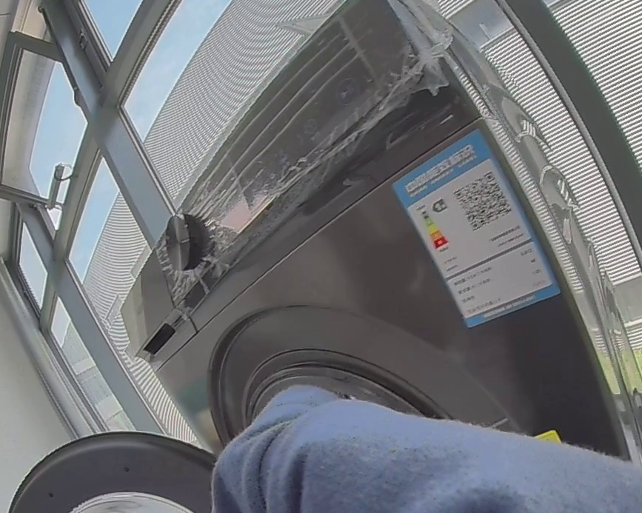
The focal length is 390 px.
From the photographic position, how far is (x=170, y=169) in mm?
1681

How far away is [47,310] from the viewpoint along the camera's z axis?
320.4 centimetres

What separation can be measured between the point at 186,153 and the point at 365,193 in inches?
58.83

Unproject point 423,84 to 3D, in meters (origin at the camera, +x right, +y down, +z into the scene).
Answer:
(0.057, -0.103, 0.220)

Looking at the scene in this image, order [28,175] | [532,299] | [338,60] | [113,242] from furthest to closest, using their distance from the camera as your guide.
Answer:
[28,175] > [113,242] > [338,60] > [532,299]

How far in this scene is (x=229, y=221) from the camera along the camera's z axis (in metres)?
0.352

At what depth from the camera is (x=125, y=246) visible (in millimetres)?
2027

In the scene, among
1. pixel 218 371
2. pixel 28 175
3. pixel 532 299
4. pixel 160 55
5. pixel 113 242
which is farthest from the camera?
pixel 28 175

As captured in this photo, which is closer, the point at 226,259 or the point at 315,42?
the point at 315,42

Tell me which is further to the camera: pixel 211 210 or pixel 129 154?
pixel 129 154

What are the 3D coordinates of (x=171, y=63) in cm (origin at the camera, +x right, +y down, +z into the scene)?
(-60.6, -81.1, 153.3)

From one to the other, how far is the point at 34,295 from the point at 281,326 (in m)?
4.149

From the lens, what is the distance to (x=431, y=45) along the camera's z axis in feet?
0.720

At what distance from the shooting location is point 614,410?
0.631 feet

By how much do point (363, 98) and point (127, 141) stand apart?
5.887 feet

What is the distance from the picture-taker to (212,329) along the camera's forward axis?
42.7cm

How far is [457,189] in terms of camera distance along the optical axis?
23.1 centimetres

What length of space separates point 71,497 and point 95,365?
9.048 feet

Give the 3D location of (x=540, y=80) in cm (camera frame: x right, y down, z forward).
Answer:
(44.9, -40.3, 74.7)

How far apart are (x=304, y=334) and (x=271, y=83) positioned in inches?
8.45

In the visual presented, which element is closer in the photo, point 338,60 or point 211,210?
point 338,60

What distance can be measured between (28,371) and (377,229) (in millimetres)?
4194

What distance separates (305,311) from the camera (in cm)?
33.9
